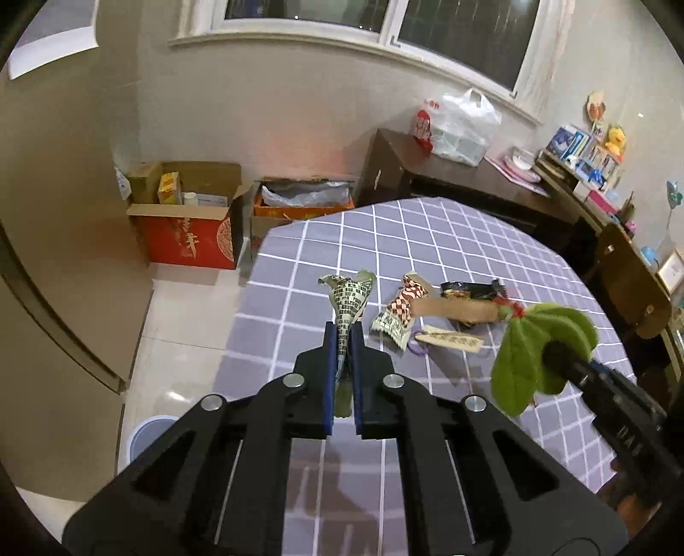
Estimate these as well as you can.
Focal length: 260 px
The Euclidean distance from the brown paper tag at x=453, y=340 to the orange box at x=304, y=205 measures 78.9 cm.
The orange box at x=304, y=205 appears at a camera distance of 89.3 cm.
The 3D distance between the black snack bag at x=470, y=291 and the spot at pixel x=190, y=442 comes to 24.2 cm.
Along the camera's viewing axis, the green felt ornament at x=530, y=355 is 13.1 cm out.
Of the brown paper tag at x=453, y=340 and the red carton at x=188, y=231, the one nearer the lens is the brown paper tag.
In this image, the depth of the table at x=470, y=240 is roughly 33.3 cm.
Given the red-and-white checked wrapper at x=402, y=308 and the spot at pixel x=283, y=90, the farther one from the lens is the spot at pixel x=283, y=90.
Looking through the camera, the black snack bag at x=470, y=291 is about 22.9 cm away.
